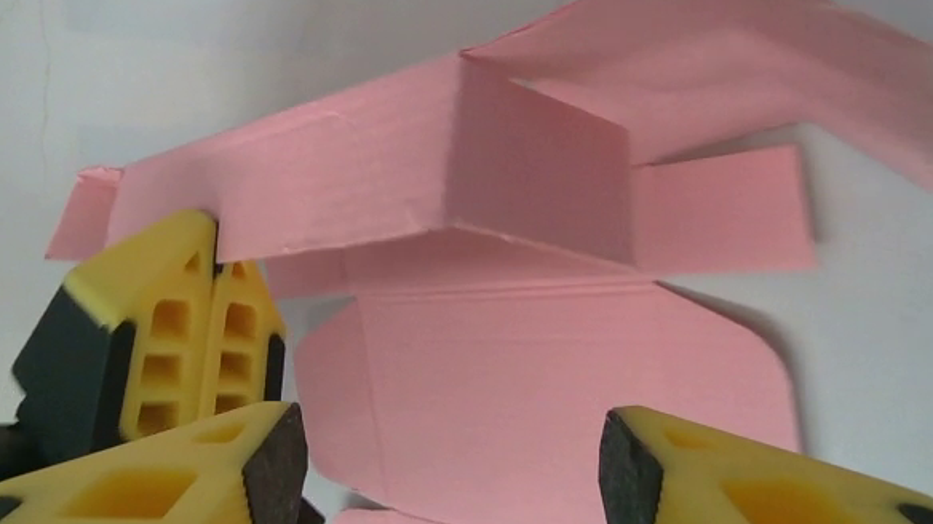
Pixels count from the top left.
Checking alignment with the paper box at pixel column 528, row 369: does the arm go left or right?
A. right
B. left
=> A
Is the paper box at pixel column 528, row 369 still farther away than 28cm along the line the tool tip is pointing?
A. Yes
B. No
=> B
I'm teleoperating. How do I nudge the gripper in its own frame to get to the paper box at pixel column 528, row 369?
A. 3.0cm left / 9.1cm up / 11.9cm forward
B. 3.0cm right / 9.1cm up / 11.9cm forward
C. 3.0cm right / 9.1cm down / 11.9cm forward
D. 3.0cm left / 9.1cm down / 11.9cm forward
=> C
